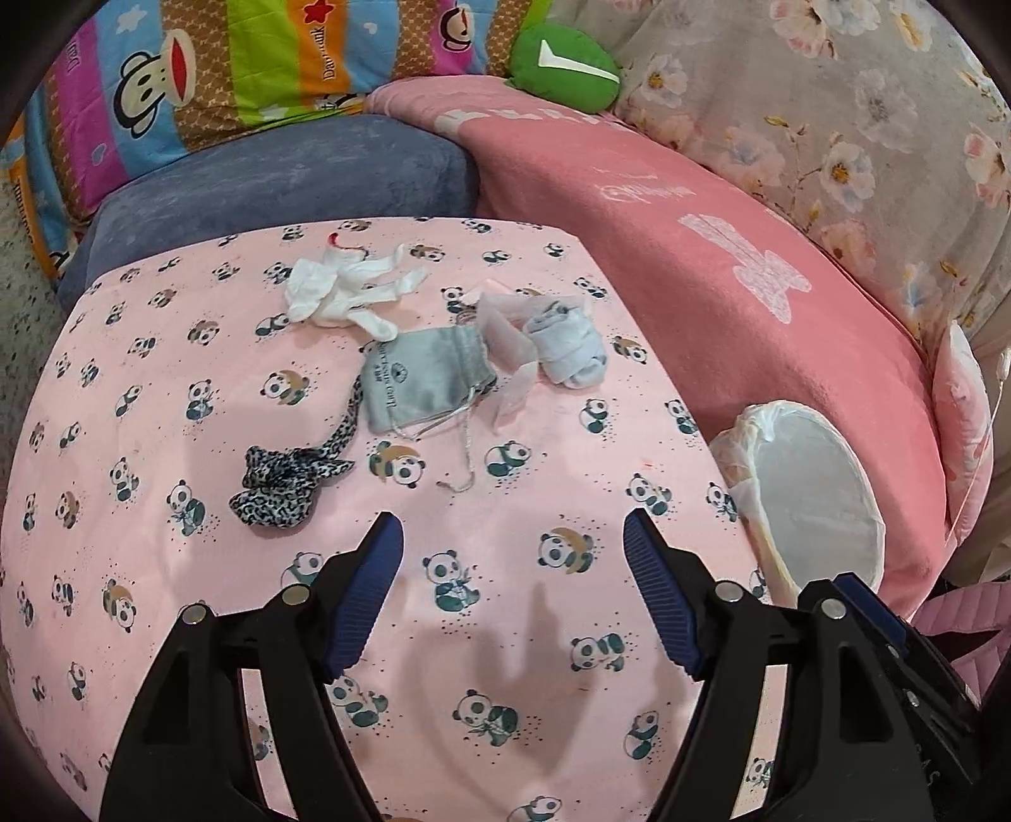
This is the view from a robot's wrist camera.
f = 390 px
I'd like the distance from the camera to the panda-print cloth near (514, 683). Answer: Approx. 6.8 inches.
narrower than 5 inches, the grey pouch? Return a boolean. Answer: True
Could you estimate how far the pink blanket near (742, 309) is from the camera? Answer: Approx. 15.7 inches.
